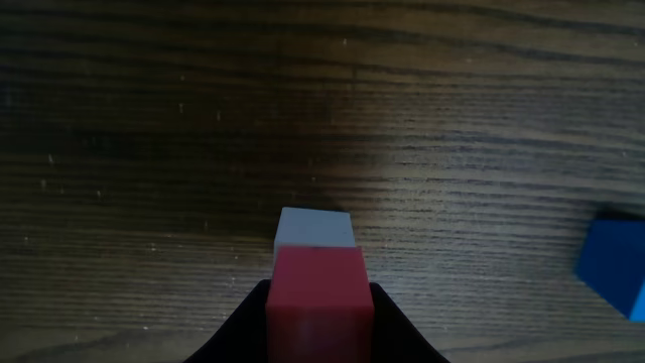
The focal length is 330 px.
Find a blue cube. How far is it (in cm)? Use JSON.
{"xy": [610, 268], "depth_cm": 11.9}
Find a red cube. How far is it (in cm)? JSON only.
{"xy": [318, 301], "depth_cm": 7.7}
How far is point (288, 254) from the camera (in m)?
0.096
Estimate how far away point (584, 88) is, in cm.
11.1
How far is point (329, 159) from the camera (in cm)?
12.0
